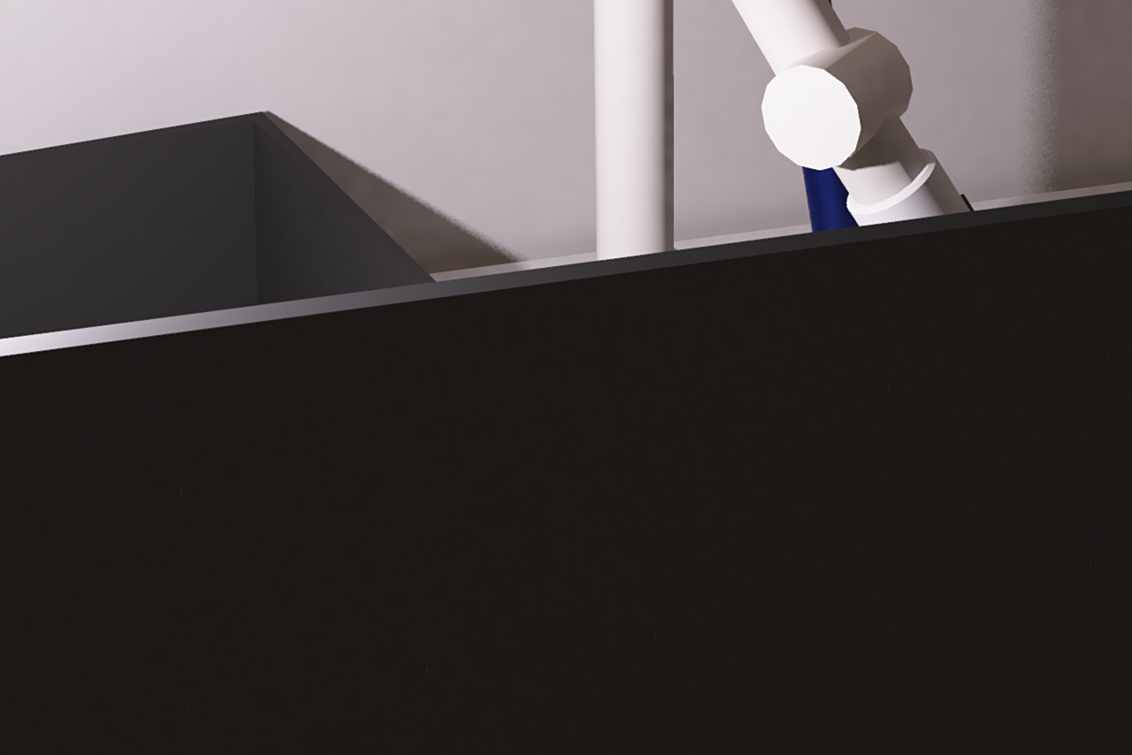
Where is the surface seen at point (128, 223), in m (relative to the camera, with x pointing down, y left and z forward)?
(-0.125, 0.355, 3.250)

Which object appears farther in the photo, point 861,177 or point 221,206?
point 221,206

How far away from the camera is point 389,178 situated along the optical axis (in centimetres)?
337.1

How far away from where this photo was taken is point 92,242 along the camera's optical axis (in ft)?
10.640

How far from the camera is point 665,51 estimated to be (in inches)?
111.32

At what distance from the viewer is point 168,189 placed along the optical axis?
3.253 metres

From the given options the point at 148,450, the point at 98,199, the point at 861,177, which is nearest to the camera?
the point at 148,450

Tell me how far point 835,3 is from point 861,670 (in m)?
1.117

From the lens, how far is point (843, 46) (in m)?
2.654

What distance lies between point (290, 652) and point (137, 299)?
102.6cm

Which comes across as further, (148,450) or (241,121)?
(241,121)

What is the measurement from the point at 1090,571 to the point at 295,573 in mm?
512

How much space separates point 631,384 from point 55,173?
102.3 cm

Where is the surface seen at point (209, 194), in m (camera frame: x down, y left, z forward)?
(-0.149, 0.292, 3.272)

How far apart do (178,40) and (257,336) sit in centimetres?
108.9

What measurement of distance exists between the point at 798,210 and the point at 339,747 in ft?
4.185

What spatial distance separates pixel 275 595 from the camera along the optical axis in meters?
2.280

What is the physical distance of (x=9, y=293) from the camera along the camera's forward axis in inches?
127.14

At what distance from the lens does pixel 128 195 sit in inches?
127.54

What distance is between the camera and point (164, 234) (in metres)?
3.269

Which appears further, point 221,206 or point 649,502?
point 221,206

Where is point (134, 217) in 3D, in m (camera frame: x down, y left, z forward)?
(-0.130, 0.350, 3.250)

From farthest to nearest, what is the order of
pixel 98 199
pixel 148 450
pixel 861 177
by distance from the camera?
pixel 98 199 → pixel 861 177 → pixel 148 450
